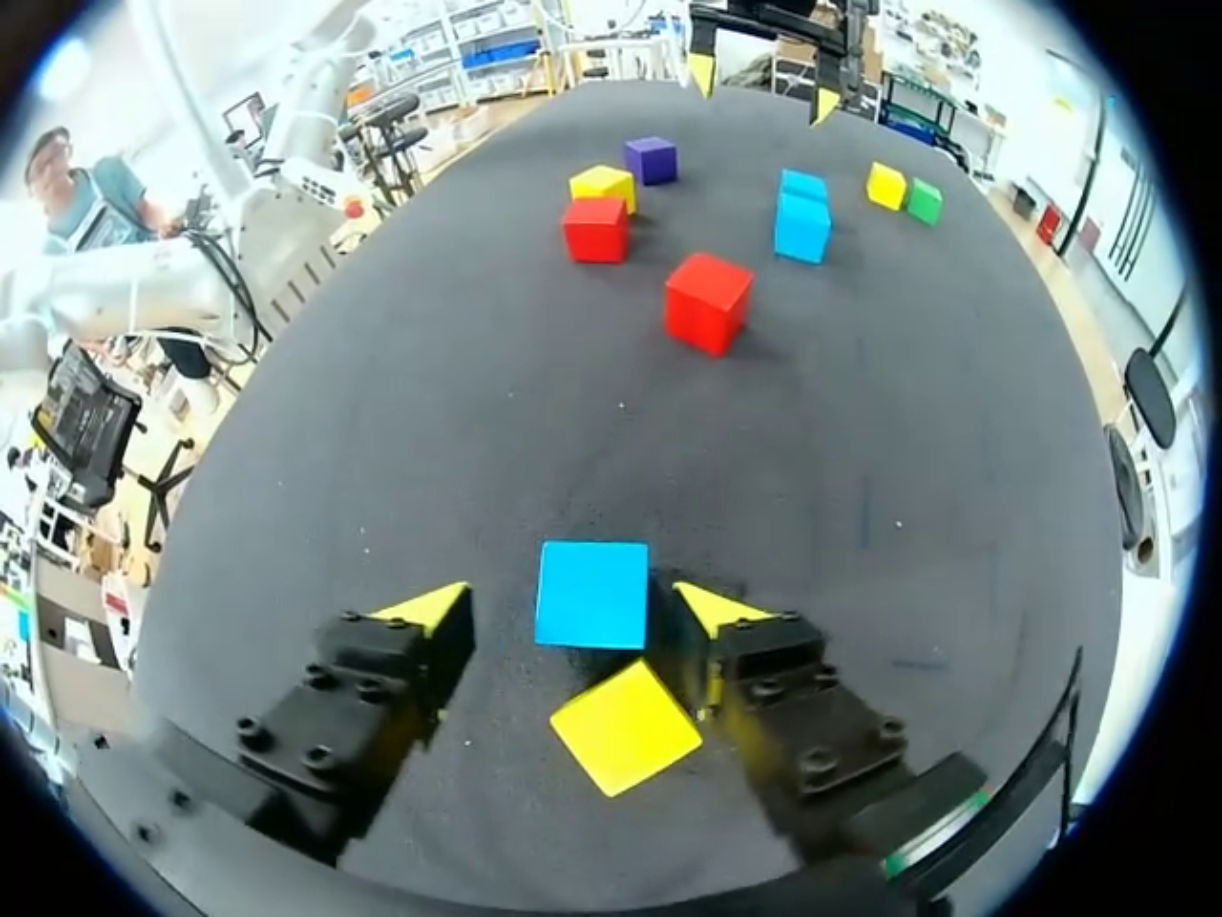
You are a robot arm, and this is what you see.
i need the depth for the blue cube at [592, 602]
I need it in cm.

10.0 cm, roughly.

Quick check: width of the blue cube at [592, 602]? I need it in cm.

It's about 2.9 cm across.

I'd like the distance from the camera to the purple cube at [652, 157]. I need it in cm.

Roughly 23.9 cm from the viewpoint.

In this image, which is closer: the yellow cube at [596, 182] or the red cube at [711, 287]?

It looks like the red cube is nearer.

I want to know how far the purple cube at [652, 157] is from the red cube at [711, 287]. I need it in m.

Looks like 0.170 m.

